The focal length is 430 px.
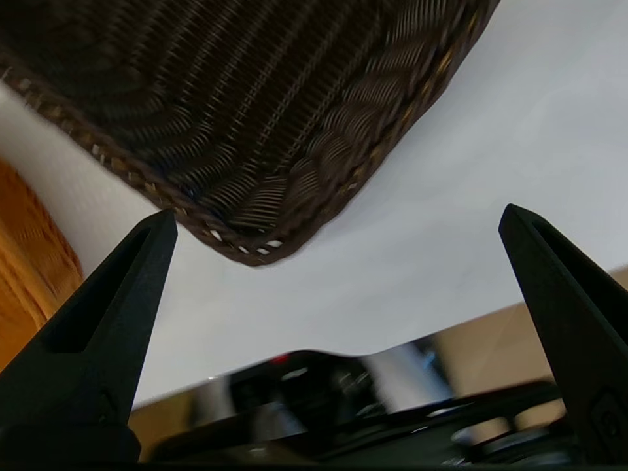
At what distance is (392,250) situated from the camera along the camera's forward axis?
1.122 ft

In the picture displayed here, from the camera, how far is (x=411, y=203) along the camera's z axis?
33.7 cm

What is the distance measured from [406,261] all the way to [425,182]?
63mm

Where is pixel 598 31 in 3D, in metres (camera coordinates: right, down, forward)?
(0.213, -0.153, 0.334)

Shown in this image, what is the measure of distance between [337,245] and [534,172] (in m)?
0.166

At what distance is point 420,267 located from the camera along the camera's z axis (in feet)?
1.138

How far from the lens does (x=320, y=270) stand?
1.112 feet

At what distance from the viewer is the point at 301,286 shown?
33.7 centimetres

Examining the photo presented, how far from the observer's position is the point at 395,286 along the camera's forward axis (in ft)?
1.136

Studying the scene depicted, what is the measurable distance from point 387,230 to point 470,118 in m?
0.106

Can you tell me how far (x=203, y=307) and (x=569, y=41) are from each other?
0.346m

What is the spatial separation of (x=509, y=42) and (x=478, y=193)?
11.5cm

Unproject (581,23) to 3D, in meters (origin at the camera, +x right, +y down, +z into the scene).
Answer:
(0.201, -0.160, 0.334)

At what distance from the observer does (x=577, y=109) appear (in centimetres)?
34.4

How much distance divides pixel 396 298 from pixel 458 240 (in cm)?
6.7

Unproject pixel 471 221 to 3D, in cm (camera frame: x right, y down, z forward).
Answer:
(12.3, -1.1, 34.4)

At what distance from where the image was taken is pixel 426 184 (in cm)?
33.6

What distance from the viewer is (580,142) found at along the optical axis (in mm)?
348
